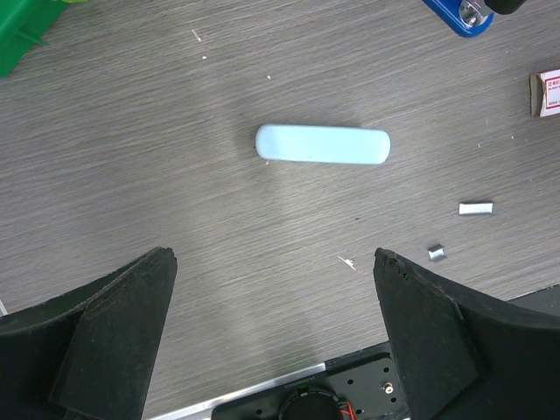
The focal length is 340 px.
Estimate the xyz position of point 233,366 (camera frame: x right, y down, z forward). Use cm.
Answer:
(-4.9, 15.8, 35.0)

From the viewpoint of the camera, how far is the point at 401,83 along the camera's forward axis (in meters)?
0.306

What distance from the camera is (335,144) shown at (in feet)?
0.861

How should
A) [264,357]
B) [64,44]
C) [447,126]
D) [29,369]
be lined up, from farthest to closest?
[264,357] → [447,126] → [64,44] → [29,369]

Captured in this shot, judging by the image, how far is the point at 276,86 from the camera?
0.296 m

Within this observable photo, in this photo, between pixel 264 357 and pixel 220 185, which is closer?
pixel 220 185

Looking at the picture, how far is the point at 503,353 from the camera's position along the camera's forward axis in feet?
0.212

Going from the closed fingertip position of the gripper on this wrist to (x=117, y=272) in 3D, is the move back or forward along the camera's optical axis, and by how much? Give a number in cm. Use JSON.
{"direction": "back", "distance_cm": 3.9}

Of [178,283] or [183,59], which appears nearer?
[183,59]

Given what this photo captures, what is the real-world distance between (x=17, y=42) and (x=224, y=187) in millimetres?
184

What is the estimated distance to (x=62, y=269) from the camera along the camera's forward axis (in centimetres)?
31.0

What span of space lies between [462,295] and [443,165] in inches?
10.54

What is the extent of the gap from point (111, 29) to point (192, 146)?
0.363 feet

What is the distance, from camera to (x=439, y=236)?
1.124ft

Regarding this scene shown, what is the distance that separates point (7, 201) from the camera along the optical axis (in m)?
0.292

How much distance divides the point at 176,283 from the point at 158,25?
0.223m

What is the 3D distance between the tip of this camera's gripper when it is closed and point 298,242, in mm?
181

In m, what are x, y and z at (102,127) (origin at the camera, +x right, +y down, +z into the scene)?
(-0.150, -0.071, 0.288)

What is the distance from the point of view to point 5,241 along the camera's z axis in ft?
0.982

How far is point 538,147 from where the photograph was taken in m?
0.333

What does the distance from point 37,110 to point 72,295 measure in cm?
26.0

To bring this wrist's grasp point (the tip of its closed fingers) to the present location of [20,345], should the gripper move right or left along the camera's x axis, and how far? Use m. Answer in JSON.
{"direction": "left", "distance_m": 0.042}

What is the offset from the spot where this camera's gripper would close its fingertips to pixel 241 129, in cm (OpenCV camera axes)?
(-3.1, -9.0, 15.1)

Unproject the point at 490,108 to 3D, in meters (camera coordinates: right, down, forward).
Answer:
(0.197, -0.097, 0.320)

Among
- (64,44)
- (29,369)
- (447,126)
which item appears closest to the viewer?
(29,369)

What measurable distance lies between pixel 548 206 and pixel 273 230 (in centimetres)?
28.3
